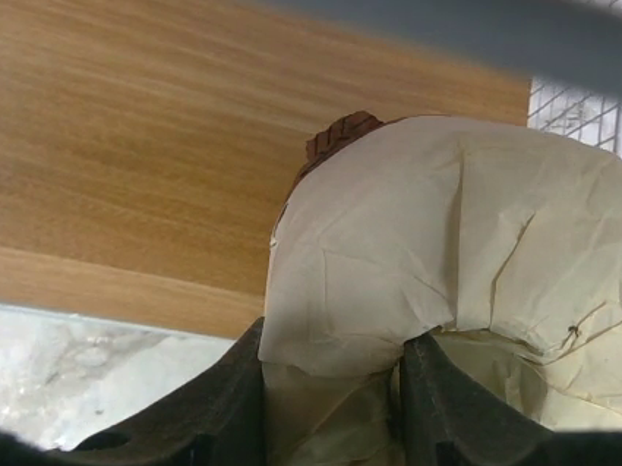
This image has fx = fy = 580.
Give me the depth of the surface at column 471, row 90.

282 mm

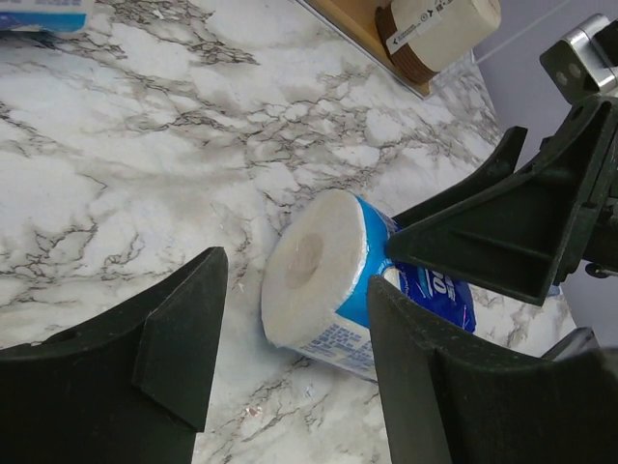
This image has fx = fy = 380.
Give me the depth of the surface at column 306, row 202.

336 mm

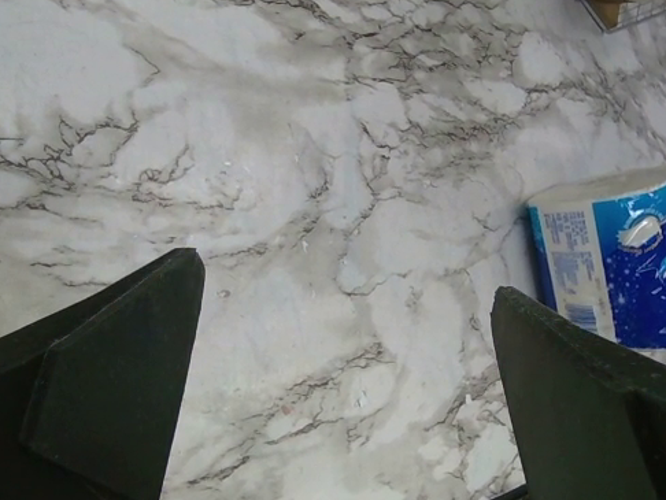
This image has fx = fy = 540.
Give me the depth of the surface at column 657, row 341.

341 mm

